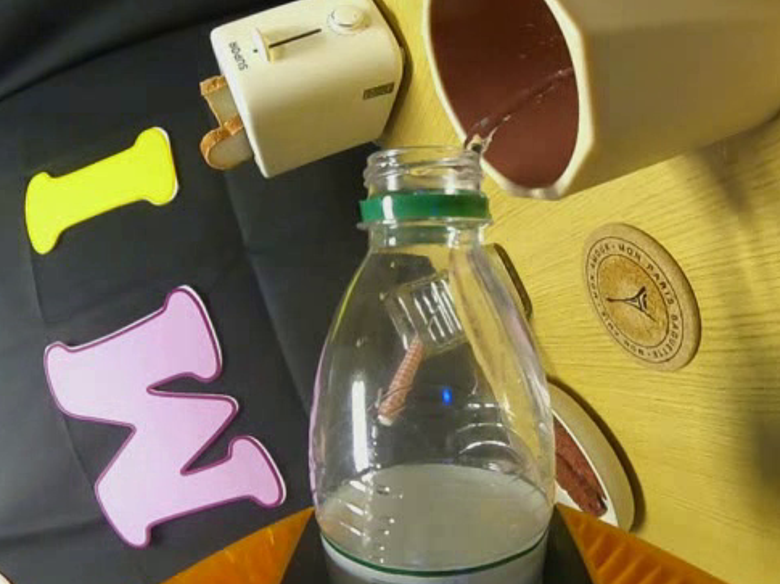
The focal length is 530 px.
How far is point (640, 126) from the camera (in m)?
0.109
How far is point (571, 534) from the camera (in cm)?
12.1
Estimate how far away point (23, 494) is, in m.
0.557
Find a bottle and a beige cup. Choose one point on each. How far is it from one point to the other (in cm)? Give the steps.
Bottle: at (433, 394), depth ≈ 10.6 cm
Beige cup: at (618, 44), depth ≈ 9.0 cm
Difference in the image plane ≈ 8.9 cm
Depth difference = 10.6 − 9.0 = 1.6 cm
Total distance = √(difference in the image plane² + depth difference²) = √(8.9² + 1.6²) = 9.0 cm
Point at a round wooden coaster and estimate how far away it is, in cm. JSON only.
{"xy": [640, 293], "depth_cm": 28.1}
